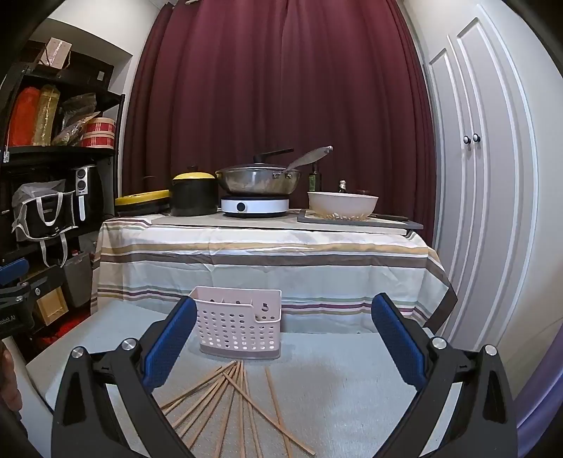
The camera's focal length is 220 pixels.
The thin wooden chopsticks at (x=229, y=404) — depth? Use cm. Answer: 28.3 centimetres.
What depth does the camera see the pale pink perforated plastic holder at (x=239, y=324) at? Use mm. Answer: 394 millimetres.
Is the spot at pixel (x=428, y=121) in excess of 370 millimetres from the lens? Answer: Yes.
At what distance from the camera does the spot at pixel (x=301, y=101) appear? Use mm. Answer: 942 millimetres.
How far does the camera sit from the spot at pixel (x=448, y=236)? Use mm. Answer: 826 millimetres.
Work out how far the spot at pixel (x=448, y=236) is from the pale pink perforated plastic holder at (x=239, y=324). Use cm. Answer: 100.6 centimetres.
